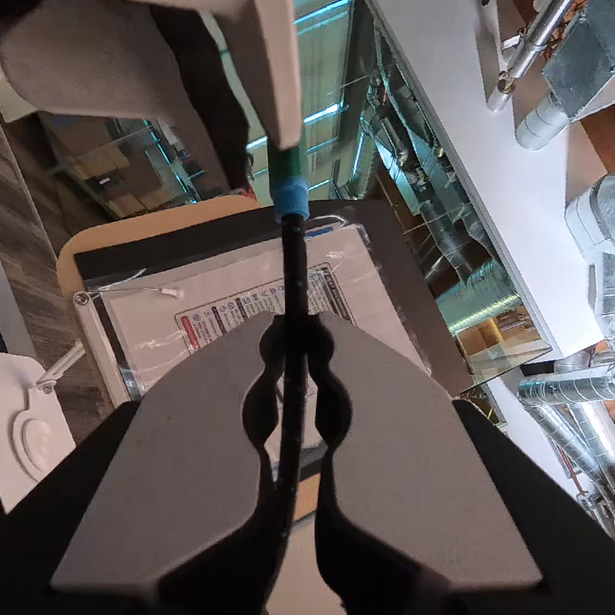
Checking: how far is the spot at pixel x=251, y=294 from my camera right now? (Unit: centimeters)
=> It's 52.0 centimeters away.
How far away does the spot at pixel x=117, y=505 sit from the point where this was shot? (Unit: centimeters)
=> Close to 7.2 centimeters.
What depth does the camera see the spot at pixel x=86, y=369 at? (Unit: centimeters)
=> Depth: 260.9 centimeters.
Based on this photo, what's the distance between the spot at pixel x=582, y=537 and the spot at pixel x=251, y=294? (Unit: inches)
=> I'd say 18.3 inches.
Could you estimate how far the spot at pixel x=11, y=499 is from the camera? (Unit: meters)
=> It's about 0.437 meters away.
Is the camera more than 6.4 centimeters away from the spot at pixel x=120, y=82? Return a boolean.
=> True
